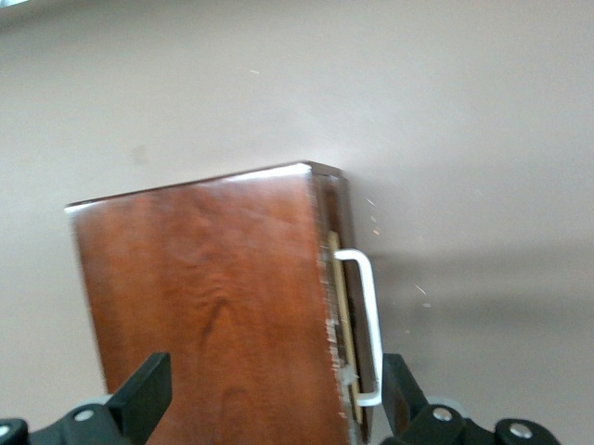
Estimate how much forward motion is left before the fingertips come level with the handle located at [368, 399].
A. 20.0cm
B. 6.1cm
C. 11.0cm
A. 20.0cm

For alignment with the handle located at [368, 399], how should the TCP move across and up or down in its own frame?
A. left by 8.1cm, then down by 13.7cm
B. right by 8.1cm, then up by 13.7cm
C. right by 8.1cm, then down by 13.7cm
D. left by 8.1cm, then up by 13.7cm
C. right by 8.1cm, then down by 13.7cm

